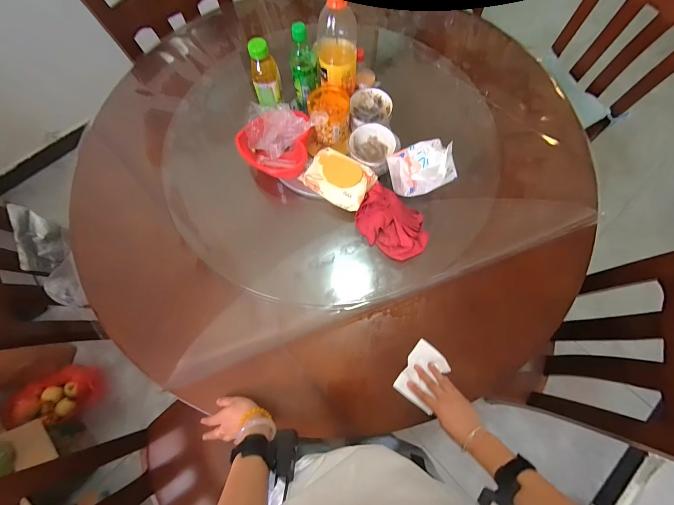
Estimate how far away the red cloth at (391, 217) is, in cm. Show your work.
Edge pixels: (361, 202), (424, 250)
Actual span: about 17.6 cm
Apparent span = sqrt((424 - 361)^2 + (250 - 202)^2) = 79 px
Focal length: about 300 px
Distance from the camera = focal length * actual span / apparent span = 300 * 17.6 / 79 = 66.8 cm
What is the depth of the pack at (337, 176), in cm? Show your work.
Edge pixels: (311, 161), (365, 196)
Actual span: about 14.7 cm
Apparent span = sqrt((365 - 311)^2 + (196 - 161)^2) = 64 px
Distance from the camera = focal length * actual span / apparent span = 300 * 14.7 / 64 = 68.9 cm
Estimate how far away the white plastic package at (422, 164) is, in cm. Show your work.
Edge pixels: (389, 174), (454, 162)
Actual span: about 14.6 cm
Apparent span = sqrt((454 - 389)^2 + (174 - 162)^2) = 66 px
Distance from the camera = focal length * actual span / apparent span = 300 * 14.6 / 66 = 66.4 cm
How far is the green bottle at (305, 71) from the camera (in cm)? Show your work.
Edge pixels: (292, 23), (306, 111)
Actual span: about 20.7 cm
Apparent span = sqrt((306 - 292)^2 + (111 - 23)^2) = 89 px
Distance from the camera = focal length * actual span / apparent span = 300 * 20.7 / 89 = 69.8 cm
